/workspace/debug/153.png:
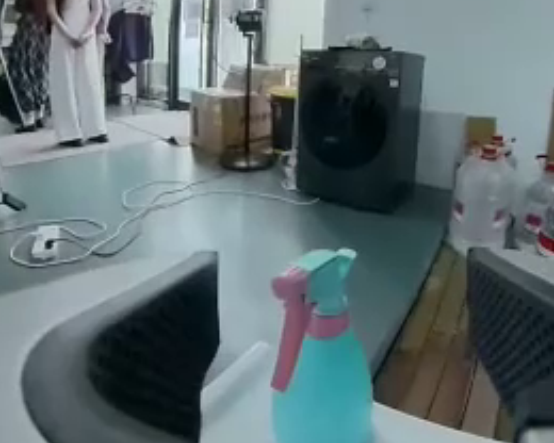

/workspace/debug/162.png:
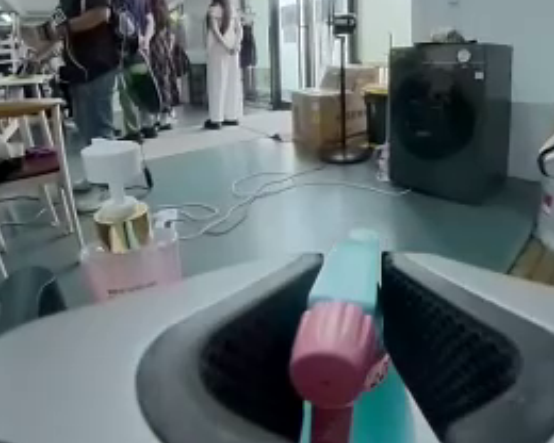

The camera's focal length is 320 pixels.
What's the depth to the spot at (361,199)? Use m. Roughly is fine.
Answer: 1.9 meters.
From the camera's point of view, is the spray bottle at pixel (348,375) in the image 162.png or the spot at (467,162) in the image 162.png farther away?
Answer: The spot at (467,162) in the image 162.png.
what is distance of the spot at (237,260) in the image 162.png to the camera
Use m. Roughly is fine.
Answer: 1.5 meters.
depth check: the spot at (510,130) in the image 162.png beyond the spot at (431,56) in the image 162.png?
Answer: Yes.
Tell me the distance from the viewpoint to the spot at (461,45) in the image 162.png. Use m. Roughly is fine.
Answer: 1.2 meters.
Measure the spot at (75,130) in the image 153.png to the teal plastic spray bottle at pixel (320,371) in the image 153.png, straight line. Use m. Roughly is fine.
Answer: 3.1 meters.
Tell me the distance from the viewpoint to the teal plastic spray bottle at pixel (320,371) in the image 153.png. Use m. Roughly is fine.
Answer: 0.2 meters.
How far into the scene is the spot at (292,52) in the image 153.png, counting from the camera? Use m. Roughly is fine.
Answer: 2.9 meters.
